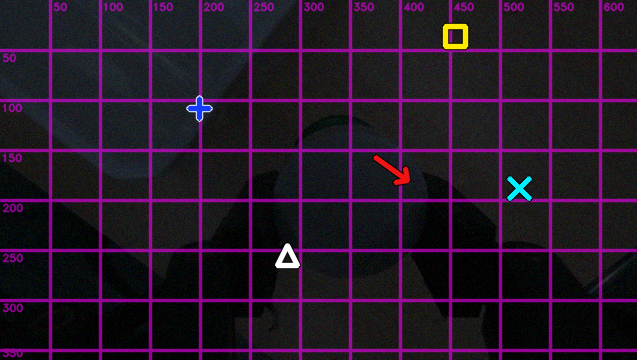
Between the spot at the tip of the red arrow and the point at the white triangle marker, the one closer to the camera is the spot at the tip of the red arrow.
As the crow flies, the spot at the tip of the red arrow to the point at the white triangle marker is 0.215m.
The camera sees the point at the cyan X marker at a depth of 0.262m.
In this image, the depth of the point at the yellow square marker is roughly 0.235m.
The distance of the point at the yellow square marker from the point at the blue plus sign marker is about 0.196m.
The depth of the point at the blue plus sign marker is 0.129m.
